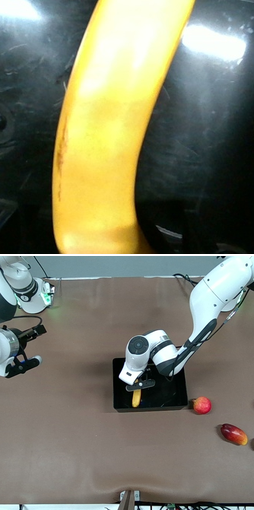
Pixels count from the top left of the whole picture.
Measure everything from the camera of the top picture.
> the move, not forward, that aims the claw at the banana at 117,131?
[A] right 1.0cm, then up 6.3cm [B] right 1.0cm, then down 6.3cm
A
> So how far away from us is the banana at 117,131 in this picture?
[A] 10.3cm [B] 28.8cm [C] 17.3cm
A
